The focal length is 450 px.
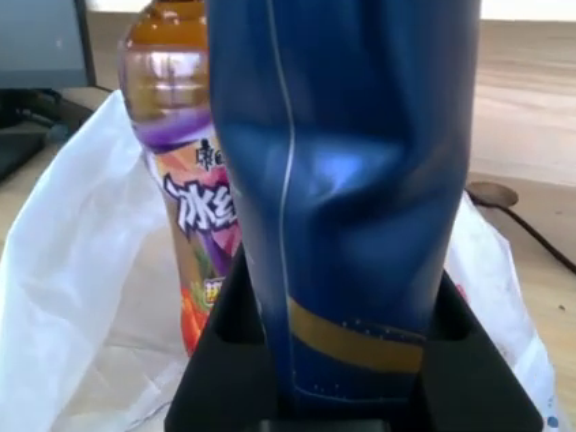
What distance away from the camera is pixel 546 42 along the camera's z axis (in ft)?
1.179

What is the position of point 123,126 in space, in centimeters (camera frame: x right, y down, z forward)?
(-9.3, -5.1, 25.3)

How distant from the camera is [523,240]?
1.151 ft

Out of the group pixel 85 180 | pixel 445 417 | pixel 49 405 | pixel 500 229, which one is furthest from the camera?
pixel 500 229

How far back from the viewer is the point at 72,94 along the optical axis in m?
0.570

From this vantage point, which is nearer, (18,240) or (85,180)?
(18,240)

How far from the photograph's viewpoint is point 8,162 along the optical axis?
0.489m

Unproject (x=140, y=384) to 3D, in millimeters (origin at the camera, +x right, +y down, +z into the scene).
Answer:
(-83, 96, 249)

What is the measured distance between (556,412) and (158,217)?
0.247 meters

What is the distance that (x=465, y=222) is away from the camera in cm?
24.2

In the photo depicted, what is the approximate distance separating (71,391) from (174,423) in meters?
0.186

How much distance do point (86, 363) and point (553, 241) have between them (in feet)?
1.128

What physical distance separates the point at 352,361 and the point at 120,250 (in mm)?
240

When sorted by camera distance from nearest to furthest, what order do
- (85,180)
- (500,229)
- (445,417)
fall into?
(445,417) < (85,180) < (500,229)

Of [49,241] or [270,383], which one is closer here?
[270,383]

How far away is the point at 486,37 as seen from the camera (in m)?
0.373

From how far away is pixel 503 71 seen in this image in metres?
0.384

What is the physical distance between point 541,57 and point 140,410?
39.7cm

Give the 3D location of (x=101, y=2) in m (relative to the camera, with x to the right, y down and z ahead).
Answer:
(-0.161, -0.185, 0.387)

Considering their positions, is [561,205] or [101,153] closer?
[101,153]

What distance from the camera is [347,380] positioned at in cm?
6.2

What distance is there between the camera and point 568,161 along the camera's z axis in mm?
403
